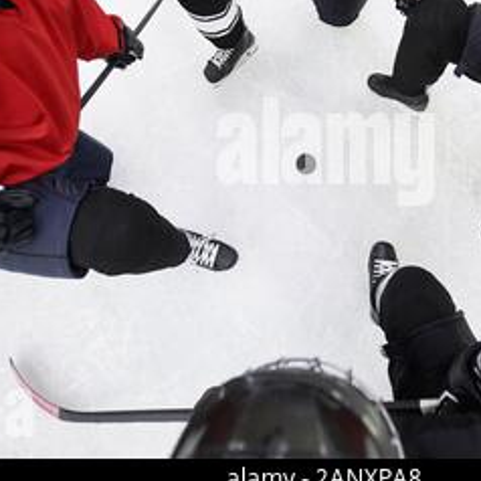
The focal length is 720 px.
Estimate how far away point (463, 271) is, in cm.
251.2
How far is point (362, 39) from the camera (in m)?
2.826
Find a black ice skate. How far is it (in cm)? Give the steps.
Position in the image: (380, 273)
Edge pixels: (372, 320), (385, 243)
Size in pixels = √((385 - 372)² + (320 - 243)²) = 78 px
Actual size ≈ 26.0 cm
Depth = focal length · actual size / size in pixels = 720 · 26.0 / 78 = 240.0 cm
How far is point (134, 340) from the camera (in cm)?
237.9
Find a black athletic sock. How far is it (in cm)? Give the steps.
Position in the image: (124, 235)
Edge pixels: (73, 223), (188, 253)
Size in pixels = √((188 - 73)² + (253 - 223)²) = 119 px
Actual size ≈ 32.1 cm
Depth = focal length · actual size / size in pixels = 720 · 32.1 / 119 = 194.2 cm
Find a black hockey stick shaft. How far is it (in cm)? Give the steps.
Position in the image: (160, 411)
Edge pixels: (35, 403), (431, 411)
Size in pixels = √((431 - 35)² + (411 - 403)²) = 396 px
Actual size ≈ 111.3 cm
Depth = focal length · actual size / size in pixels = 720 · 111.3 / 396 = 202.4 cm
